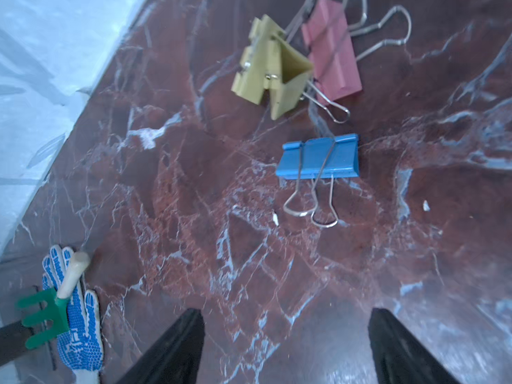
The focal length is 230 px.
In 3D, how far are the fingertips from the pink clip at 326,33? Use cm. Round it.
14 centimetres
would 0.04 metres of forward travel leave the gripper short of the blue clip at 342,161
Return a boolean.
true
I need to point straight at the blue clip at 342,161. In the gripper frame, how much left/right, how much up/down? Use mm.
right: 33 millimetres, up: 36 millimetres
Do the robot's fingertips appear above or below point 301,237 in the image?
below
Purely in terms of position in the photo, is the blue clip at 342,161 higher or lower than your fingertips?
higher
